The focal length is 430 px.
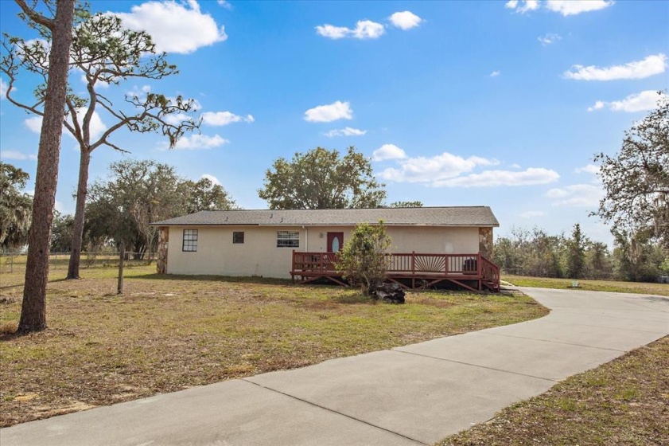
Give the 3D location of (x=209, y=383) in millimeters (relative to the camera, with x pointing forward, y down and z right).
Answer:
(4266, 1608, -1253)

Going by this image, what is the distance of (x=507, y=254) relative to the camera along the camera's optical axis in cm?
3316

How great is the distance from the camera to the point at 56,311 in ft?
29.5

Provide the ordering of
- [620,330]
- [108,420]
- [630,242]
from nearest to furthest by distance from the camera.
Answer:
[108,420]
[620,330]
[630,242]

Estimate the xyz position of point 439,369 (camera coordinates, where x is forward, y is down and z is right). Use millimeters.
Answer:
(4875, 1674, 1204)

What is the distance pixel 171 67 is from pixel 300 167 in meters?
22.1

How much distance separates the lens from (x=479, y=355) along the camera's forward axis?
5.55 m

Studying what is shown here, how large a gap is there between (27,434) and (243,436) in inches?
61.1

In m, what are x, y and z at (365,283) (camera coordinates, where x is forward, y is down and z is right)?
(13.24, 1.90, 0.97)

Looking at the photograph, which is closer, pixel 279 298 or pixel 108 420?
pixel 108 420

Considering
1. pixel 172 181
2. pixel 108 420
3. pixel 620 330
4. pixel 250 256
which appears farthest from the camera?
pixel 172 181

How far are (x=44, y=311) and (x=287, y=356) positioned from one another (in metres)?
4.46

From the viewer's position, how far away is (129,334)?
263 inches

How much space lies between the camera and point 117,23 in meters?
18.0

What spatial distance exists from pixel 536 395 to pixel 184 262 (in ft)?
63.0

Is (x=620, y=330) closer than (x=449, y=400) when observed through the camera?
No

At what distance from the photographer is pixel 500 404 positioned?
3738mm

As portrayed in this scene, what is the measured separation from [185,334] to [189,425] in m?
3.68

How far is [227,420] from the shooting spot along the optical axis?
3318mm

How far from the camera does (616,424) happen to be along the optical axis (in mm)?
3295

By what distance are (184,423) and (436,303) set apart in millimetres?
9302

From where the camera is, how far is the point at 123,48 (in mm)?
18094

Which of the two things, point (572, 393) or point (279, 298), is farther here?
point (279, 298)
